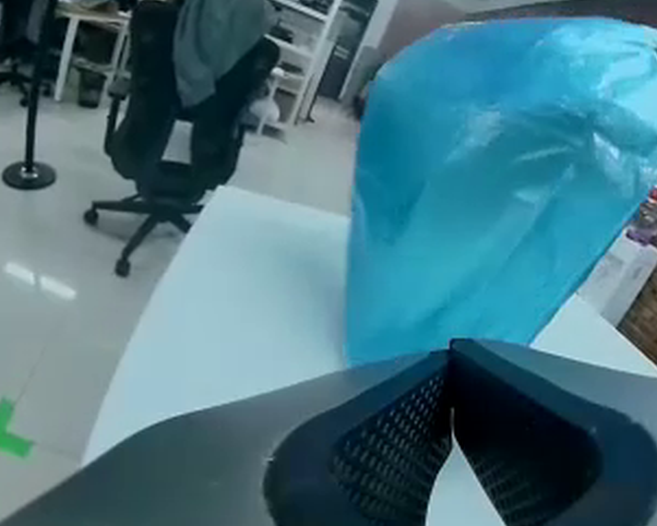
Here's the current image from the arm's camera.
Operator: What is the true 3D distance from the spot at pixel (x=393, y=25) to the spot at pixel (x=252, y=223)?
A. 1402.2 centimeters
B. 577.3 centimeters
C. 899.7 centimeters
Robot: B
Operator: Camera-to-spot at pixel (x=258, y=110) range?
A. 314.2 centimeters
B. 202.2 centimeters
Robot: A
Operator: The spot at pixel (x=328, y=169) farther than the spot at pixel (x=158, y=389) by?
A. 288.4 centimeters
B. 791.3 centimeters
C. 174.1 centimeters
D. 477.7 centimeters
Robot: A
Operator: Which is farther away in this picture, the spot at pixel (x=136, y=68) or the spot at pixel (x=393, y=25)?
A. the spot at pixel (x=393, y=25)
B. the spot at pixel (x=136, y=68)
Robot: A
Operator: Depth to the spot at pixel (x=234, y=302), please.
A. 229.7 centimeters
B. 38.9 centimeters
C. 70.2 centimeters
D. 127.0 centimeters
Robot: B
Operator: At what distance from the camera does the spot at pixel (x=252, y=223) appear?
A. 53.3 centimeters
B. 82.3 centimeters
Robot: A
